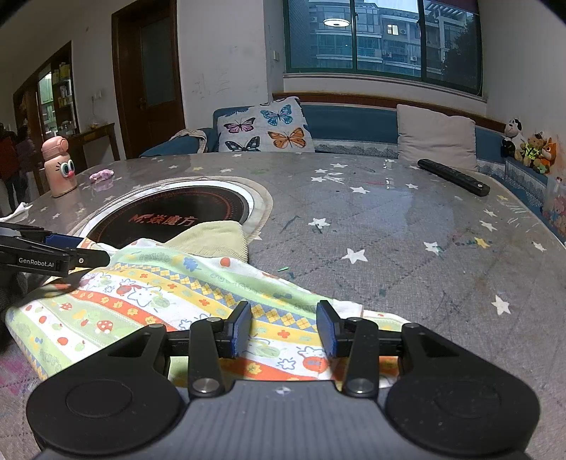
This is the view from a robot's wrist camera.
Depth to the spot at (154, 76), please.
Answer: About 82.0 inches from the camera.
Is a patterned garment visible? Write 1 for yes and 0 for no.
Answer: 1
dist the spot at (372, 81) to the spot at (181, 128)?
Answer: About 70.6 inches.
